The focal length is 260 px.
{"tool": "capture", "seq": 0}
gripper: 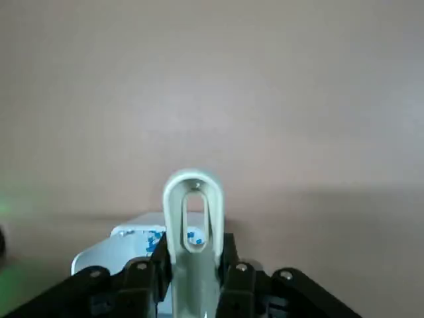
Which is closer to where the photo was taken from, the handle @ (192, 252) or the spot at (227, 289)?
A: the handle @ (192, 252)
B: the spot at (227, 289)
B: the spot at (227, 289)

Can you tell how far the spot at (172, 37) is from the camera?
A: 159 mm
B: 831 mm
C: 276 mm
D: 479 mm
D: 479 mm

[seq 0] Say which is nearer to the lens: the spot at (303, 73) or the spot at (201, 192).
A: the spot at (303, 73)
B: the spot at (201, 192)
B: the spot at (201, 192)

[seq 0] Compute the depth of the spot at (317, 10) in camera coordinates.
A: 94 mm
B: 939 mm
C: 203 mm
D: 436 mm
D: 436 mm

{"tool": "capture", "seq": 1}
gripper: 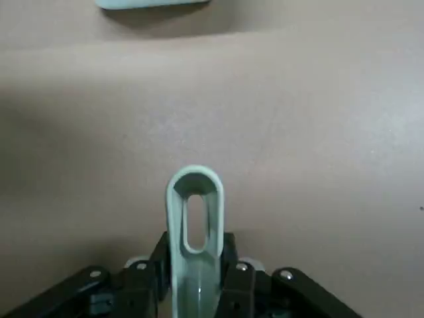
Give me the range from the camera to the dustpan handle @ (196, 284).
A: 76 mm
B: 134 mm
B: 134 mm

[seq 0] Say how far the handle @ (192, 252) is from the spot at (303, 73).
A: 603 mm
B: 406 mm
B: 406 mm

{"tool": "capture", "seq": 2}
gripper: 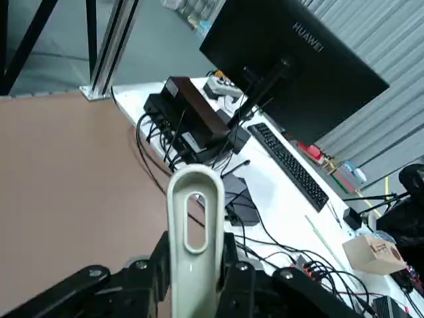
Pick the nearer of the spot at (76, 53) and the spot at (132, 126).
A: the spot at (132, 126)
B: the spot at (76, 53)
A: the spot at (132, 126)

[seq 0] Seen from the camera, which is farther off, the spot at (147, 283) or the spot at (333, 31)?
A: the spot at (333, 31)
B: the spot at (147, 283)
A: the spot at (333, 31)

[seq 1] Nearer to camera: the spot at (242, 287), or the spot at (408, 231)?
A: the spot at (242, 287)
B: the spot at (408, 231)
A: the spot at (242, 287)

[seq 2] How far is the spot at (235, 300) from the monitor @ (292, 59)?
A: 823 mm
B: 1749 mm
A: 823 mm

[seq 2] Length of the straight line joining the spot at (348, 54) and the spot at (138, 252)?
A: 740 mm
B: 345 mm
A: 740 mm

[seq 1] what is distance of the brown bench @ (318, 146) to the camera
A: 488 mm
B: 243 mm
B: 243 mm

